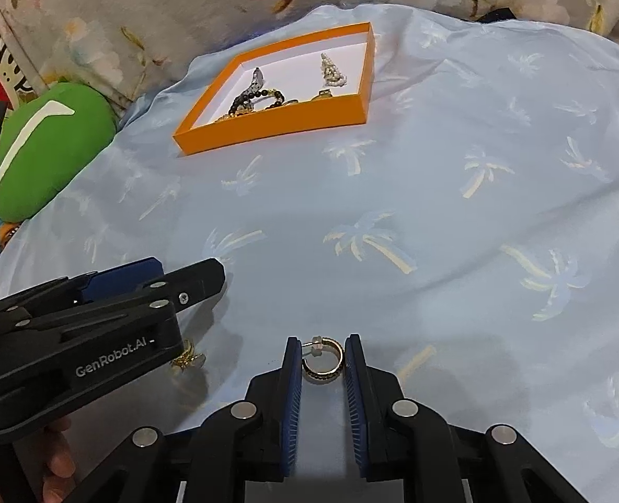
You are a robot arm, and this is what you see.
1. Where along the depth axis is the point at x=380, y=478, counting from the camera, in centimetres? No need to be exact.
Looks like 6 centimetres.
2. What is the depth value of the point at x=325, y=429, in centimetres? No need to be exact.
11 centimetres or so.
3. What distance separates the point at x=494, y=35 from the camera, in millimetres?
Roughly 293 millimetres.
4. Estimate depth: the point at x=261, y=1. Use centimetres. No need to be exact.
40 centimetres.
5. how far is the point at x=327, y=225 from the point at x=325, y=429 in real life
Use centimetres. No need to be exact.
I get 11 centimetres.
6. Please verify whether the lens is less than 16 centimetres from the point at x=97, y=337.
yes
